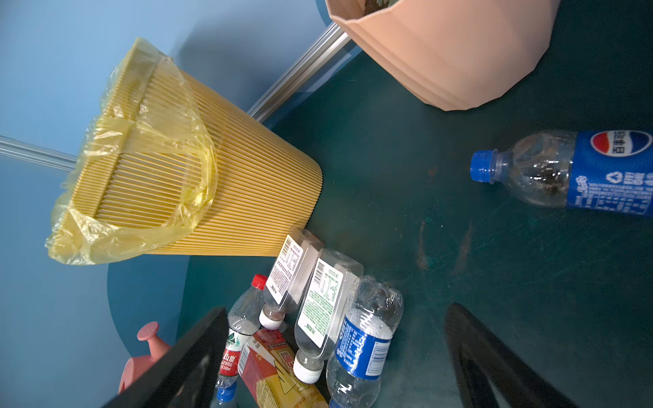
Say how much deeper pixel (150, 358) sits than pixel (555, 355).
36.2 cm.

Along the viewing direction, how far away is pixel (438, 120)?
31.1 cm.

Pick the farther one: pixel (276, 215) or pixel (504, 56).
Pixel (276, 215).

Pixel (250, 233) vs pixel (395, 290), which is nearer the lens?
Pixel (395, 290).

